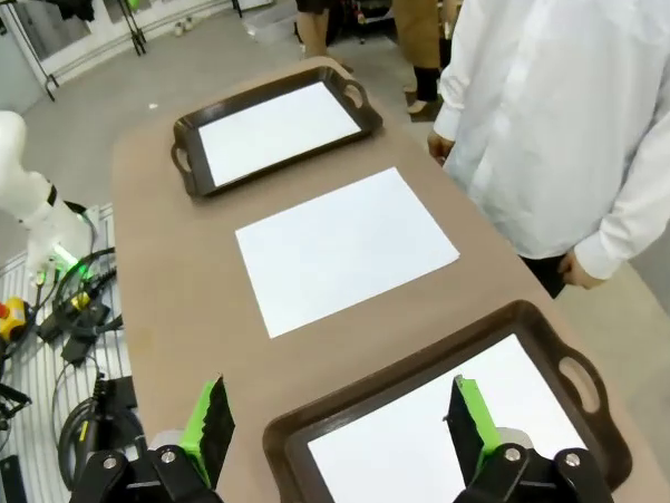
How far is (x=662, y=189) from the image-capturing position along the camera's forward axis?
433mm

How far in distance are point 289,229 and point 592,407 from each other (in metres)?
0.519

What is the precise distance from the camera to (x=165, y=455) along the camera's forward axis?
88 millimetres

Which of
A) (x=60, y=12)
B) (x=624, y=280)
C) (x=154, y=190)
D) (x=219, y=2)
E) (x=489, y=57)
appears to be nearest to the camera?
(x=489, y=57)

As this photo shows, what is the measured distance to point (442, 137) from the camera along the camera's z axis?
84.5 centimetres

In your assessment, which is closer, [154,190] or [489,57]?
[489,57]

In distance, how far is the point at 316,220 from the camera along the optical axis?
0.646m

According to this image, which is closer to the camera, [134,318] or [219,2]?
[134,318]

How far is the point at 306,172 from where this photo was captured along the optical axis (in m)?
0.714

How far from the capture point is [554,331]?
0.465 metres

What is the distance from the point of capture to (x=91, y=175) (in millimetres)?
2322

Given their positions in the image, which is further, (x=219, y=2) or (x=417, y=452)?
(x=219, y=2)

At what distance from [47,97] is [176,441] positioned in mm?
4814

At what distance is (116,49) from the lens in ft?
11.482

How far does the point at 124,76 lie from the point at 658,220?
12.972 feet

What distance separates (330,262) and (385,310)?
0.370ft

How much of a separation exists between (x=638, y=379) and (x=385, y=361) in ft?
4.414

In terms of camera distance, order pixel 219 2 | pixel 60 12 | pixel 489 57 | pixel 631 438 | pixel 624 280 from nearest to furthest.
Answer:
pixel 631 438
pixel 489 57
pixel 624 280
pixel 60 12
pixel 219 2

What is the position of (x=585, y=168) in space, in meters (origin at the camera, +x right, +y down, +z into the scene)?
(0.380, -0.129, 0.521)

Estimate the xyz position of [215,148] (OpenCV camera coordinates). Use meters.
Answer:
(-0.244, -0.211, 0.783)

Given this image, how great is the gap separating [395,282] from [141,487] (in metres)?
0.503

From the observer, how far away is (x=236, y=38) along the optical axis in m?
3.177

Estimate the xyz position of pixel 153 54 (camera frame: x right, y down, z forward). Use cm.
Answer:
(-176.5, -193.7, 332.0)
